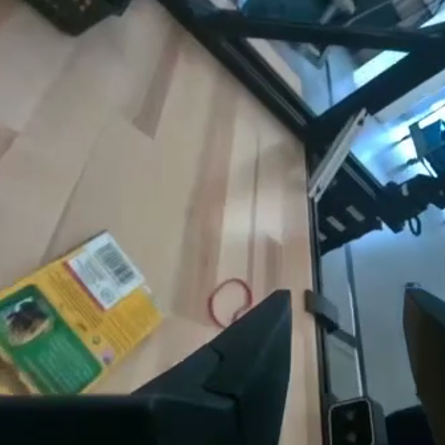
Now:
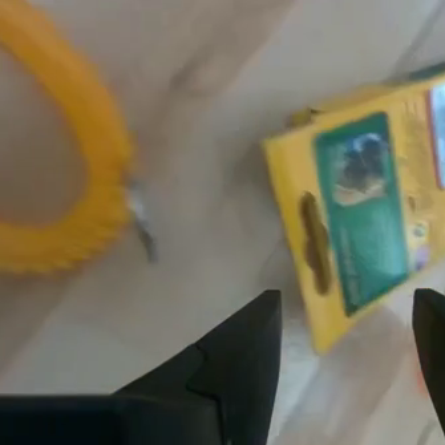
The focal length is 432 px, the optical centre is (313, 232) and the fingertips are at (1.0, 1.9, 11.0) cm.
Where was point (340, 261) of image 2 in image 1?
[33, 377]
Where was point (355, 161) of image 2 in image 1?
[18, 317]
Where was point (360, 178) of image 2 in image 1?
[28, 325]
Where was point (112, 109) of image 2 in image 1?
out of view
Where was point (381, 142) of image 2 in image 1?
[37, 300]
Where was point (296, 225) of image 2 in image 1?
out of view
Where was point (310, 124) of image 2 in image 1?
out of view
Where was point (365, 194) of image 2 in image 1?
[36, 333]
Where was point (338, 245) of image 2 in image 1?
[25, 368]
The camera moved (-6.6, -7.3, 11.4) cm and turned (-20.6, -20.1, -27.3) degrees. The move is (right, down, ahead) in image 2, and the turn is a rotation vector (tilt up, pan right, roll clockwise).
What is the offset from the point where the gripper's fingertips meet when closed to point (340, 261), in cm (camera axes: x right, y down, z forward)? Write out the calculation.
In image 1: (33, 377)
Lens distortion: small
Corrected for the turn = (33, 377) rotated by (20.6, 20.1, 27.3) degrees = (217, 123)
Shift in y = 123 - 261 = -138 px
Pixels from centre = 123 - 232 = -109 px
Depth = (focal length × move down - pixels from centre × move ahead) / shift = (432 × (-7.3) - (-109) × 11.4) / (-138) = (-3153.6 - (-1242.6)) / (-138) = -1911 / (-138) = 13.8 cm
Right of the camera = (x - centre x) × depth / focal length = (340 - 313) × 13.8 / 432 = 0.9 cm
Down from the camera = (y - centre y) × depth / focal length = (261 - 232) × 13.8 / 432 = 0.9 cm
From the fingertips = (right, down, depth) - fingertips = (0.9, 0.9, 13.8) - (1.0, 1.9, 11.0) = (-0.1, -1.0, 2.8) cm
Is that point where the fingertips would close? no
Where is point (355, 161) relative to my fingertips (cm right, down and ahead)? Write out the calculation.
In image 1: (18, 317)
Lens distortion: small
Corrected for the turn = (18, 317) rotated by (20.6, 20.1, 27.3) degrees = (222, 67)
Shift in x = 222 - 355 = -133 px
Pixels from centre = 222 - 313 = -91 px
Depth = (focal length × move right - pixels from centre × move ahead) / shift = (432 × (-6.6) - (-91) × 11.4) / (-133) = (-2851.2 - (-1037.4)) / (-133) = -1813.8 / (-133) = 13.6 cm
Right of the camera = (x - centre x) × depth / focal length = (355 - 313) × 13.6 / 432 = 1.3 cm
Down from the camera = (y - centre y) × depth / focal length = (161 - 232) × 13.6 / 432 = -2.2 cm
From the fingertips = (right, down, depth) - fingertips = (1.3, -2.2, 13.6) - (1.0, 1.9, 11.0) = (0.3, -4.1, 2.6) cm
Is that point where the fingertips would close? no
